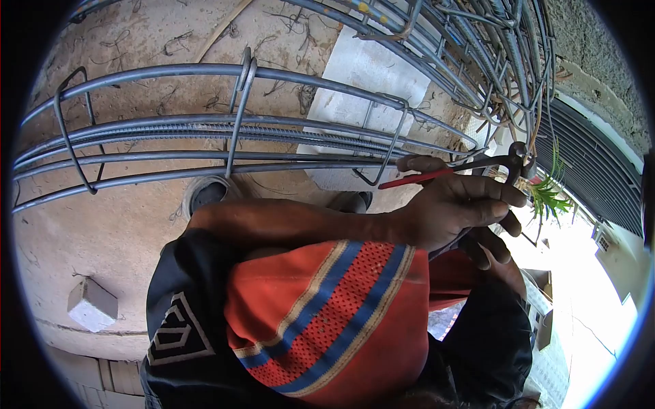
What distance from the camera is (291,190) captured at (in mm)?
435

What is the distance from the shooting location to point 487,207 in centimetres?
13.6

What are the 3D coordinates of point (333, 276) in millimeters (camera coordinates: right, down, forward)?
(-1, 34, 92)

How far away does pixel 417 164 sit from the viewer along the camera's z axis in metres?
0.219

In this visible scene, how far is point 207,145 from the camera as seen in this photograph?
28.3 centimetres

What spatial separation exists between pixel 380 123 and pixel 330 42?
0.174 m

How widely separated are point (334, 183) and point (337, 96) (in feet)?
0.505

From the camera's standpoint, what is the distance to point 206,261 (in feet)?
0.460

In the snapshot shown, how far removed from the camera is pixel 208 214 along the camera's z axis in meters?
0.190

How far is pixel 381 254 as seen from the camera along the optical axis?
9.7cm

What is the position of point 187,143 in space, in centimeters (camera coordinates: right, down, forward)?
(-23.5, -9.3, 26.4)

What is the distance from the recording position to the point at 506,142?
3.050ft

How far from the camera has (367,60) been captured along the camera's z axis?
26.1cm

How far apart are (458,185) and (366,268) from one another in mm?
121

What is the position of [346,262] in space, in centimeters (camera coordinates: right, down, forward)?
(0.5, 2.8, 9.5)
